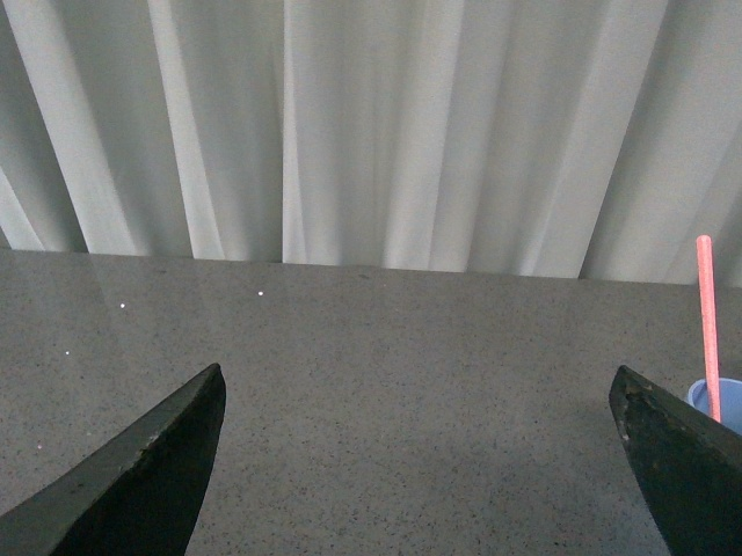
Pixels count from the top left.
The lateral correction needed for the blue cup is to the right.
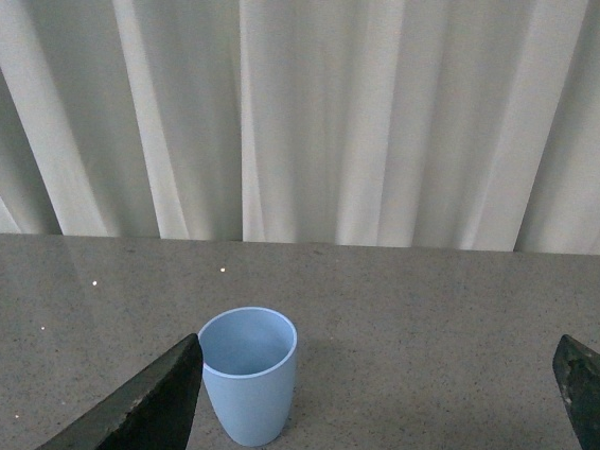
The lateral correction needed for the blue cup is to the left.
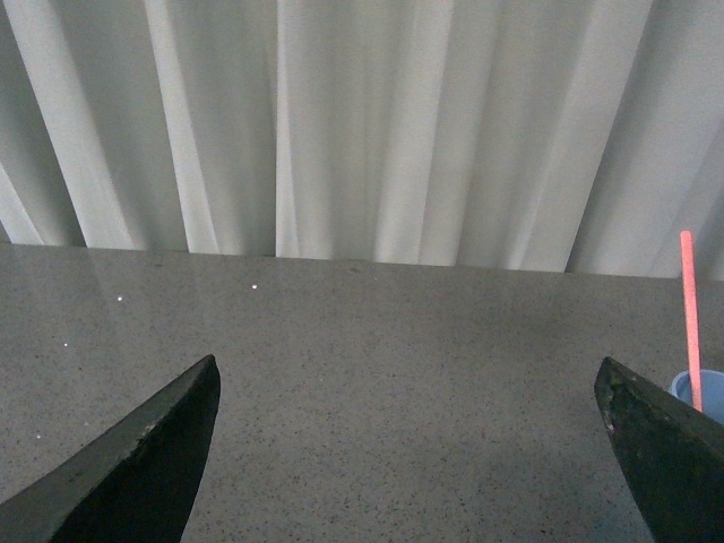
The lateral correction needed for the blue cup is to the right.
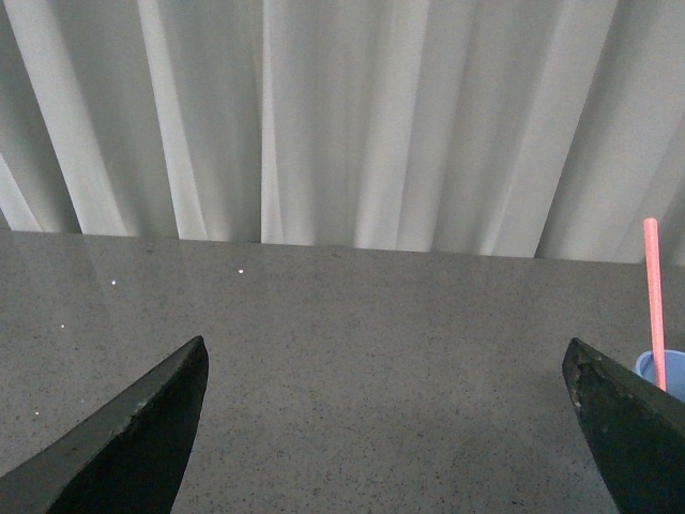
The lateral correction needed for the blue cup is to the right.
